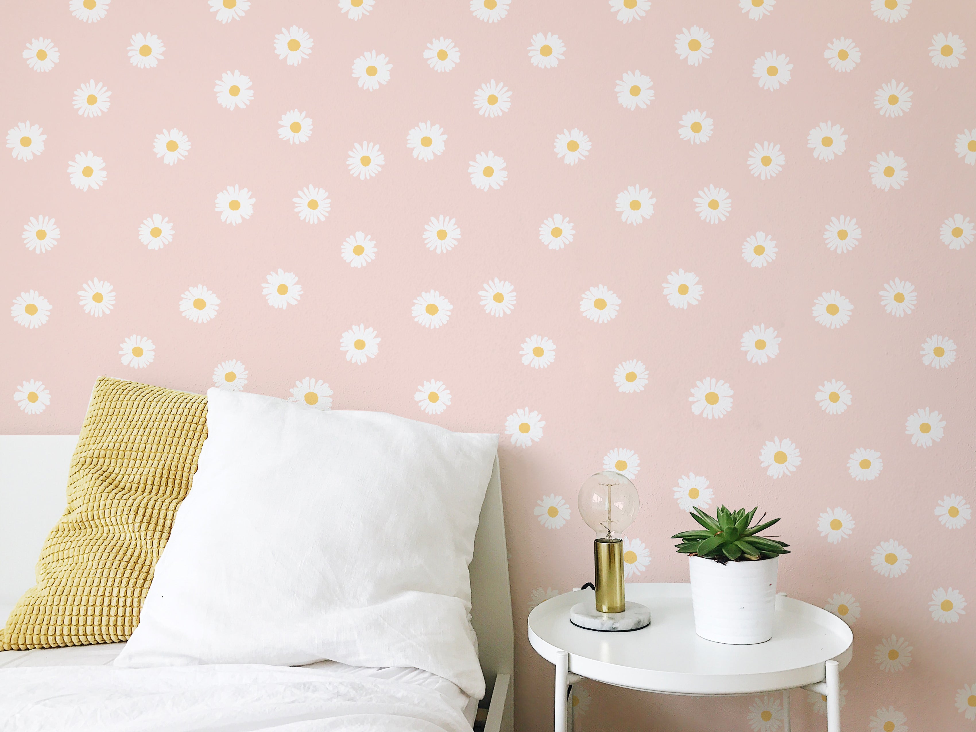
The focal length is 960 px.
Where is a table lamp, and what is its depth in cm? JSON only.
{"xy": [608, 553], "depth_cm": 144.3}
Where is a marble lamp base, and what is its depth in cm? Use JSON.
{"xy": [610, 620], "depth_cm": 142.4}
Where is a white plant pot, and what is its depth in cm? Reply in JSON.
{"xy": [733, 599], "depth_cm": 136.0}
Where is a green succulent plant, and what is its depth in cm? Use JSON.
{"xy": [729, 537], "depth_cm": 136.8}
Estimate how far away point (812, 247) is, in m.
1.605
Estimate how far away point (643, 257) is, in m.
1.618
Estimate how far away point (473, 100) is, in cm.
164.4
